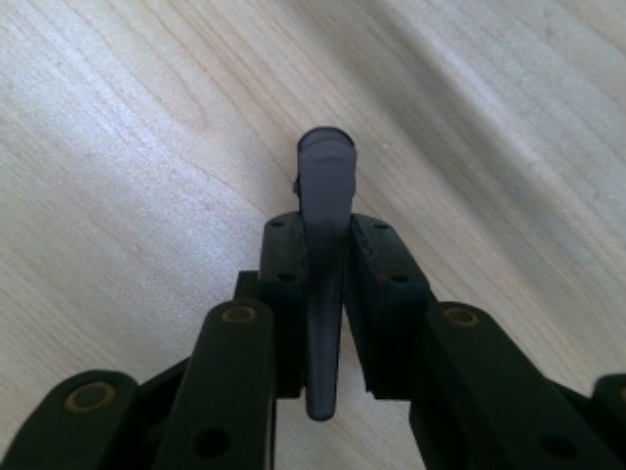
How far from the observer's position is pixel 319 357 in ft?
0.325

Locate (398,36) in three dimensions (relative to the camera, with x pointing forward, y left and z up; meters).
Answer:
(0.111, -0.022, 0.051)

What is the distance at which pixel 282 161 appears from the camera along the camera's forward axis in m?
0.117

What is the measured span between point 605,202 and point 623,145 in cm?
1.6

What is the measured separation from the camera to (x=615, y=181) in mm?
121

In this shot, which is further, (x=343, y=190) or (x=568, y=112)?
(x=568, y=112)

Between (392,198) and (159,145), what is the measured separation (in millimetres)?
66

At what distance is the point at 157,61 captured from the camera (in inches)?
4.34

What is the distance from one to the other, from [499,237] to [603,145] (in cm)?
3.6

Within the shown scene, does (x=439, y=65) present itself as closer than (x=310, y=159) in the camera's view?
No

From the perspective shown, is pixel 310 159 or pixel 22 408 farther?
pixel 22 408

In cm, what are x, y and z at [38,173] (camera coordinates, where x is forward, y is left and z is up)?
(11.6, 7.8, 1.8)

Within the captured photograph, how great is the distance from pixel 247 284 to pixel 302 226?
18mm

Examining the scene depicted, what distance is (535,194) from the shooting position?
121mm

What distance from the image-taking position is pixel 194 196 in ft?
0.390

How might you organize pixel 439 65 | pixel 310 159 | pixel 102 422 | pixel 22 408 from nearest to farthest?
pixel 102 422
pixel 310 159
pixel 439 65
pixel 22 408

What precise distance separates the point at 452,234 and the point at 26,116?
12.4 cm

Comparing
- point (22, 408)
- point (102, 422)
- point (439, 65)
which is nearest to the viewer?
point (102, 422)

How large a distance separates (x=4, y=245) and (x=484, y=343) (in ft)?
0.428

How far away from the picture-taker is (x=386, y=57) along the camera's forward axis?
11.2 centimetres

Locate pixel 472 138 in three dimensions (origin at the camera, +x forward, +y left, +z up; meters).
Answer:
(0.117, -0.043, 0.026)

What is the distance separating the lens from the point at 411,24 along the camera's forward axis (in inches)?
4.33

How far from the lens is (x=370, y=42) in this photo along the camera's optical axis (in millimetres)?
111
